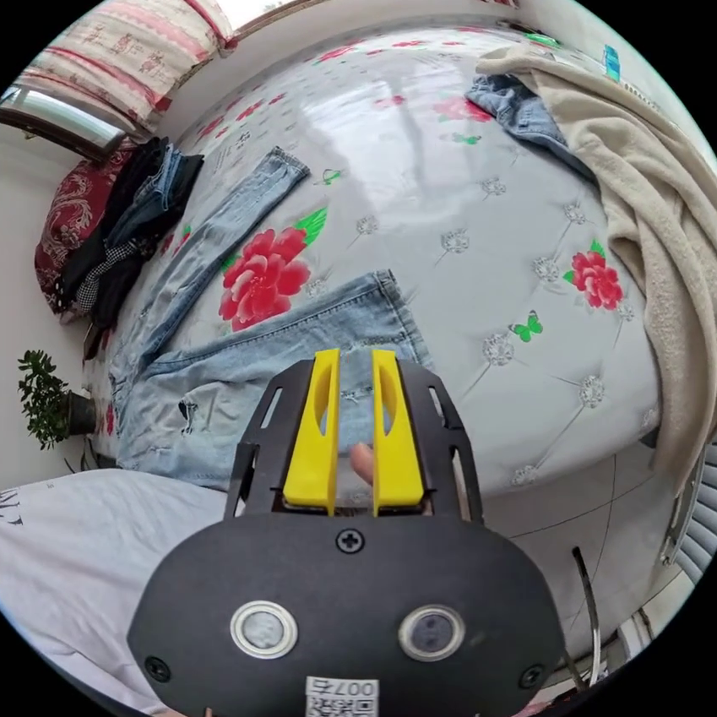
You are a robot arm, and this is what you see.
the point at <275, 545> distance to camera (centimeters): 4.2
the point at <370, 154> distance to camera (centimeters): 29.8
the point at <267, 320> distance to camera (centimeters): 30.0
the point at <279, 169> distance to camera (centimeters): 37.2
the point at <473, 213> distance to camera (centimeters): 23.2
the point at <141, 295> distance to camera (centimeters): 53.8
